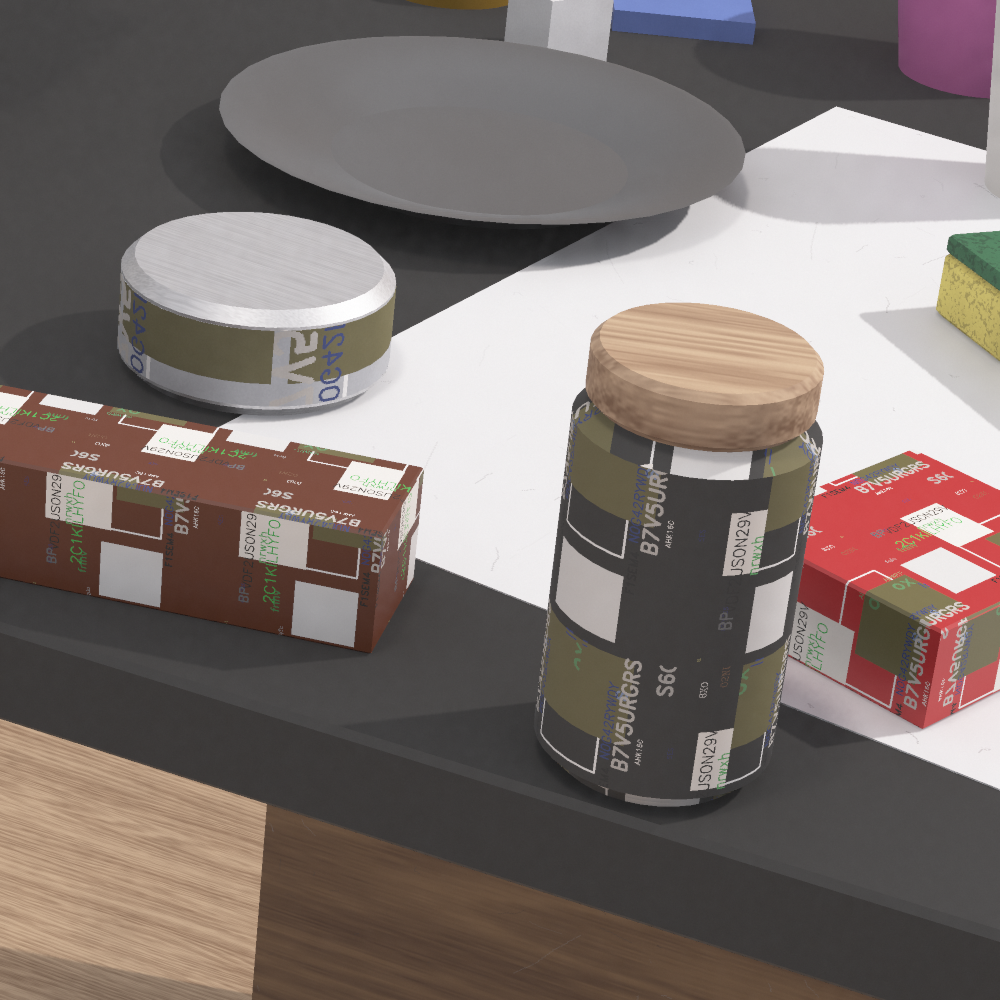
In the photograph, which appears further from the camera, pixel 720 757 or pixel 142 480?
pixel 142 480

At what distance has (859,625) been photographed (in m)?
0.804

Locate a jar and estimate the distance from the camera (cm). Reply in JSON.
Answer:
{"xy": [679, 552], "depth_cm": 71.5}

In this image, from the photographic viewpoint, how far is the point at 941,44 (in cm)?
125.7

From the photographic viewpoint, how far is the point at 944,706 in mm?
801

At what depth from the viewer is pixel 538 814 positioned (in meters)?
0.757

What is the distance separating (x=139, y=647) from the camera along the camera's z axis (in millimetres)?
797

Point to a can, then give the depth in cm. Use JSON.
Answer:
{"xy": [255, 313], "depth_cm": 91.0}

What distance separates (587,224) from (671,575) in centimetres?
39.4

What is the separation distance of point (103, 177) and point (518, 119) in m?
0.173

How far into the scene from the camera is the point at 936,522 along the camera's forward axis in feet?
2.756

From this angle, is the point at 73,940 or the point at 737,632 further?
the point at 73,940

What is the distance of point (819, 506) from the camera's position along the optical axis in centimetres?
84.2

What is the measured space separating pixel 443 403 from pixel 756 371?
24.6 cm

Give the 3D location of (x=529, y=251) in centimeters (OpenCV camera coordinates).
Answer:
(1.0, -8.7, 106.6)

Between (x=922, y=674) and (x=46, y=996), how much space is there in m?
1.413

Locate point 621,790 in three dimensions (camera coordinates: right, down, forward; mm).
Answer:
(30, 71, 746)

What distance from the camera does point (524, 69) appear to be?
3.925 feet

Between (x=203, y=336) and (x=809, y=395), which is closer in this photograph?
(x=809, y=395)
